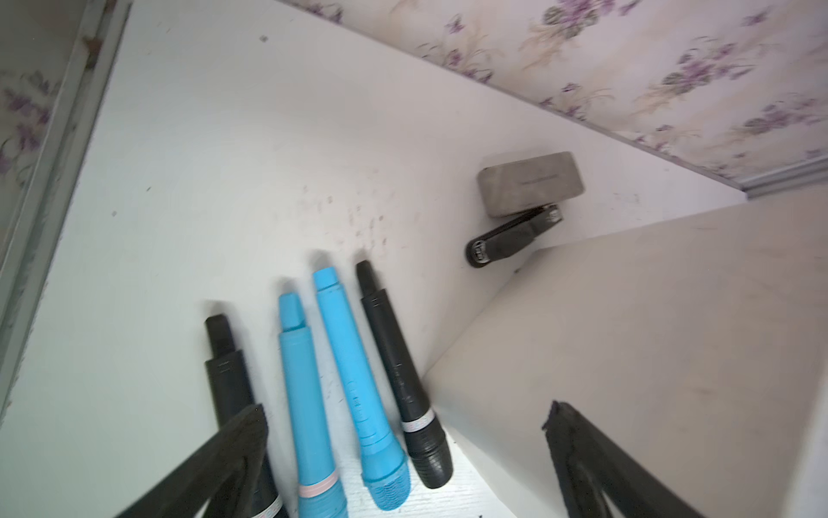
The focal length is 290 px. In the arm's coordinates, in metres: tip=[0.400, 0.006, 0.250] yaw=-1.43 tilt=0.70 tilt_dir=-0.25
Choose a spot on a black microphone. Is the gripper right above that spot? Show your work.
Black microphone: pixel (427, 443)
Spot straight below the gripper: (344, 344)
Error right in the image ~ 0.088 m
Error up in the image ~ -0.097 m
Image right, in the arm's axes = (cos(yaw), sin(yaw)) = (cos(-1.43), sin(-1.43)) = (0.140, -0.990)
Image up, in the arm's axes = (-sin(yaw), cos(yaw)) = (0.990, 0.140)
Move = error right * image right + error up * image up = 0.088 * (0.140, -0.990) + (-0.097) * (0.990, 0.140) = (-0.084, -0.101) m
New position = tip + move = (0.400, 0.006) + (-0.084, -0.101) = (0.316, -0.095) m
Length of the move = sqrt((-0.084)**2 + (-0.101)**2) = 0.131 m
Lined up (within 0.02 m)? 0.131 >= 0.02, so no
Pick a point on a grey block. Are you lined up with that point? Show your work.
Grey block: pixel (533, 182)
Spot straight below the gripper: (344, 344)
Error right in the image ~ 0.250 m
Error up in the image ~ 0.198 m
Image right, in the arm's axes = (cos(yaw), sin(yaw)) = (cos(-1.43), sin(-1.43)) = (0.140, -0.990)
Image up, in the arm's axes = (-sin(yaw), cos(yaw)) = (0.990, 0.140)
Move = error right * image right + error up * image up = 0.250 * (0.140, -0.990) + 0.198 * (0.990, 0.140) = (0.231, -0.220) m
New position = tip + move = (0.400, 0.006) + (0.231, -0.220) = (0.631, -0.214) m
Length of the move = sqrt(0.231**2 + (-0.220)**2) = 0.319 m
Lined up (within 0.02 m)? 0.319 >= 0.02, so no
